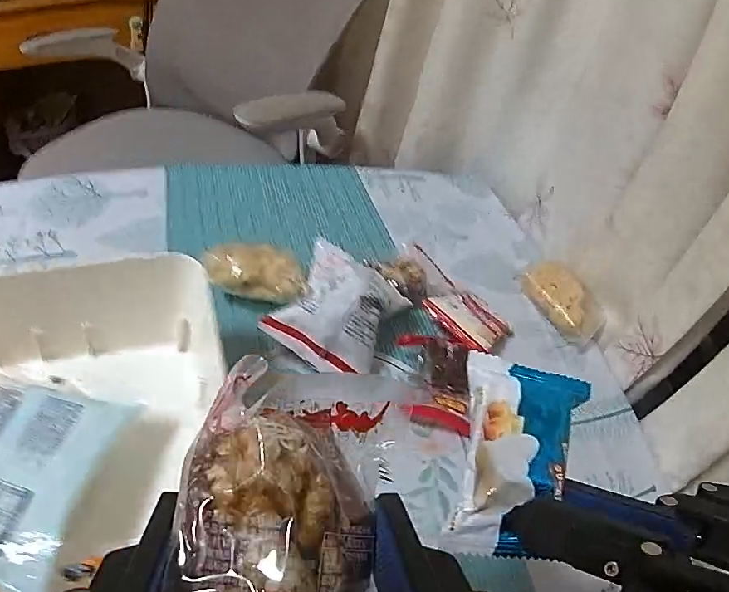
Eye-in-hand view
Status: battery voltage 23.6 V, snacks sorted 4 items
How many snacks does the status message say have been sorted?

4 items

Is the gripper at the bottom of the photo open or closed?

Open, around a snack packet

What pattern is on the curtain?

It has scattered reddish-brown sprigs on a cream background.

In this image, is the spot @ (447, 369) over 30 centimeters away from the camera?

Yes

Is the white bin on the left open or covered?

The white bin is open at the top.

